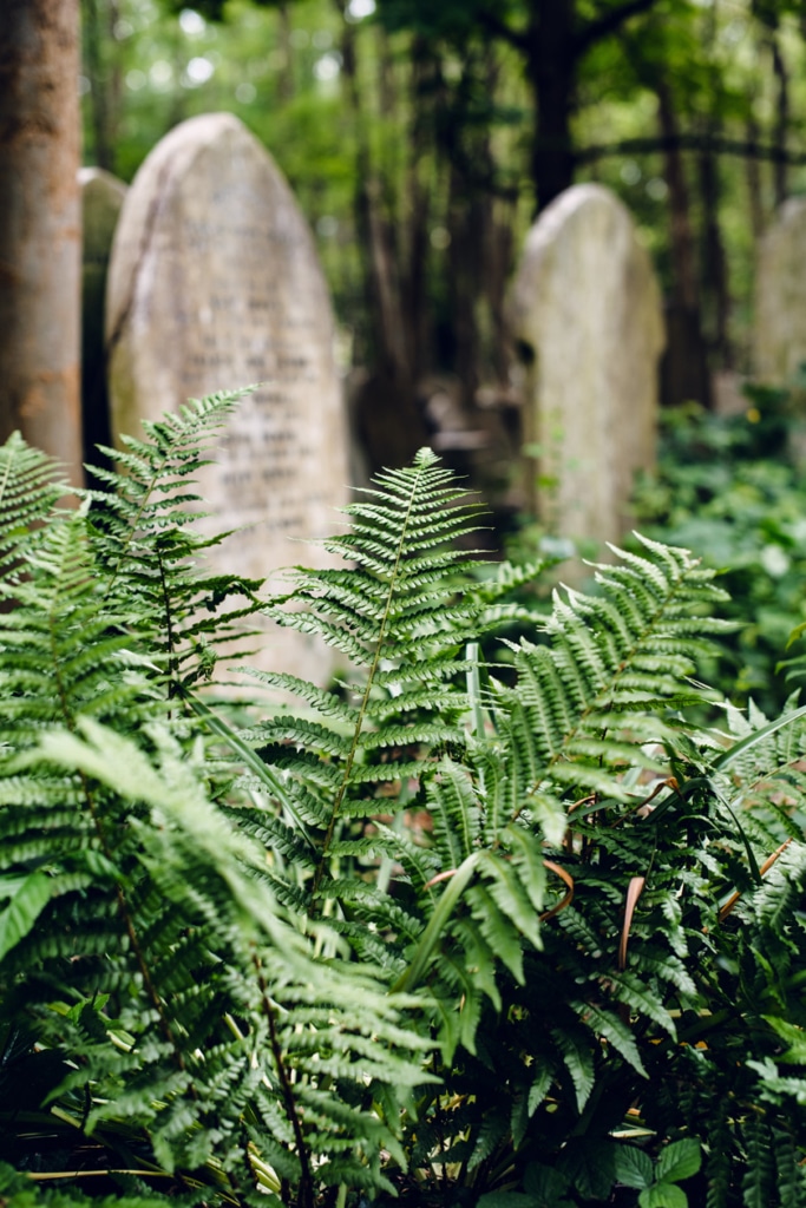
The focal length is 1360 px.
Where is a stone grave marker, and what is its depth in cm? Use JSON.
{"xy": [233, 332], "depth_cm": 273.6}
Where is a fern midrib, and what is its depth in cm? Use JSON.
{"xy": [365, 694], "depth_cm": 161.4}
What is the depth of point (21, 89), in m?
2.26
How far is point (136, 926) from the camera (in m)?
1.50
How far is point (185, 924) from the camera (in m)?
1.50
